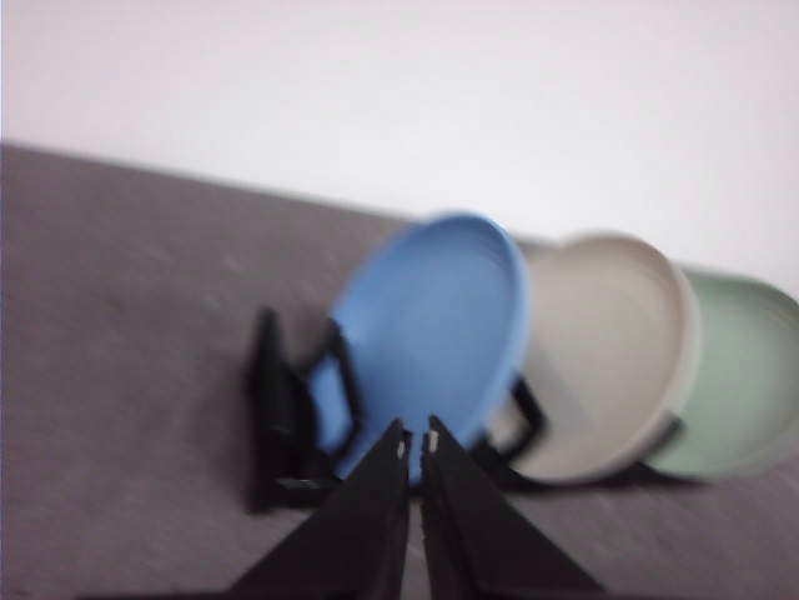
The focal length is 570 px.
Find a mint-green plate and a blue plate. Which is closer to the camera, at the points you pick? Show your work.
Mint-green plate: pixel (742, 376), depth ≈ 50.4 cm
Blue plate: pixel (436, 330), depth ≈ 40.8 cm
Compare the depths: 40.8 < 50.4
Closer to the camera: blue plate
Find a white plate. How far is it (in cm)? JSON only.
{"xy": [612, 355], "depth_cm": 44.2}
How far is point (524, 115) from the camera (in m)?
0.769
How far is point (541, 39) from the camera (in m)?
0.714
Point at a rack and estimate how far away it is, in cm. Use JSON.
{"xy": [281, 411], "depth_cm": 37.1}
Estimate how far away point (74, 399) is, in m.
0.382
